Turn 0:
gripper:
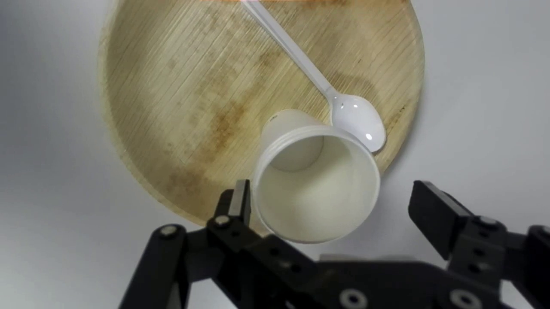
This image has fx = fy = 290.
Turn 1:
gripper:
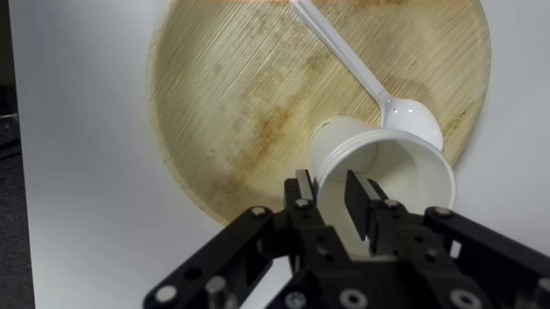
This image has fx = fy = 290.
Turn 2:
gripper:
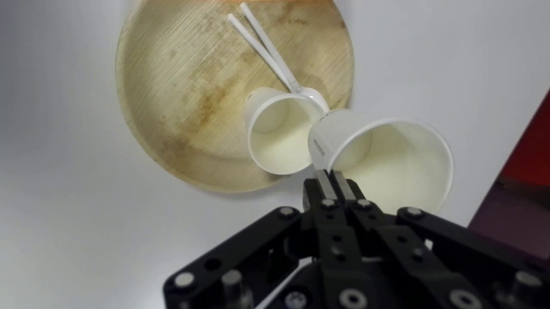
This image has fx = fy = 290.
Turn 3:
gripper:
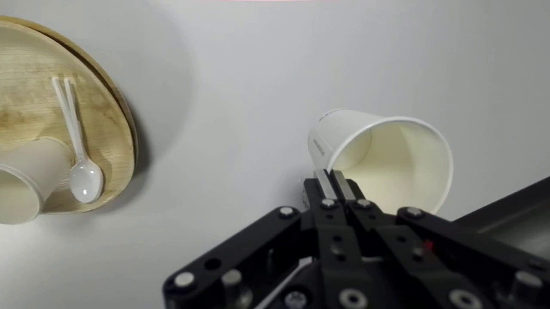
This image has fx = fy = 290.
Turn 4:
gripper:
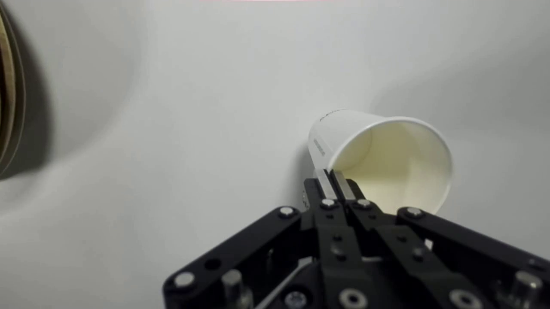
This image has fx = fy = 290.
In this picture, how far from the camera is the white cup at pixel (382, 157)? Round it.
roughly 23 cm
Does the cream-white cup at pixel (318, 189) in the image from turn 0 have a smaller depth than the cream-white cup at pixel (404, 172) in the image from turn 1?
no
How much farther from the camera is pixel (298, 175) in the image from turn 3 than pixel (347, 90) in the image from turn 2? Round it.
12 cm
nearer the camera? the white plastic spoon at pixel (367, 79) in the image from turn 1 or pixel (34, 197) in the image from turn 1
the white plastic spoon at pixel (367, 79) in the image from turn 1
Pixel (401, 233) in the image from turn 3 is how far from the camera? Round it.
roughly 10 cm
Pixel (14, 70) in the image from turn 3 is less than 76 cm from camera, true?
yes
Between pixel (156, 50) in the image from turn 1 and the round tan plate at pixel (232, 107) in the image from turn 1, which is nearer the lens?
pixel (156, 50) in the image from turn 1
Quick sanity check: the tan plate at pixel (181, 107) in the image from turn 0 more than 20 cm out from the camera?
yes
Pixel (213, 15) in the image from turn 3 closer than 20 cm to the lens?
no
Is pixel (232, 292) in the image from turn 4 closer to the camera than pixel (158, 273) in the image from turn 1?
yes
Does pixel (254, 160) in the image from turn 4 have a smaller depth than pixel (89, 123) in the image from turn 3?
yes
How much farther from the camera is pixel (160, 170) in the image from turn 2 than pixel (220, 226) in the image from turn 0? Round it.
27 cm
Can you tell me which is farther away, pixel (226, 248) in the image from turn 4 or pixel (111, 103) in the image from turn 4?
pixel (111, 103) in the image from turn 4
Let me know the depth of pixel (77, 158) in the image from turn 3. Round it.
roughly 40 cm
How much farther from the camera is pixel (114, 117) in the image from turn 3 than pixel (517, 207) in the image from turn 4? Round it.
6 cm
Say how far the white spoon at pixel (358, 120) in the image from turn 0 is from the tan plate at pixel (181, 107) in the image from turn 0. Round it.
roughly 15 cm
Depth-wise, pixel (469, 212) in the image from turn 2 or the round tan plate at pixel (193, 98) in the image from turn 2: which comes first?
the round tan plate at pixel (193, 98) in the image from turn 2
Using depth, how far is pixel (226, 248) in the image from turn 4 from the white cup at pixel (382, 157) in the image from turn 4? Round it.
roughly 17 cm
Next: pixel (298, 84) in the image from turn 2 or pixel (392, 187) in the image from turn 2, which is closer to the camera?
pixel (392, 187) in the image from turn 2
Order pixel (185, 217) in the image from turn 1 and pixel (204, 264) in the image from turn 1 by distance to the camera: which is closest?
pixel (204, 264) in the image from turn 1
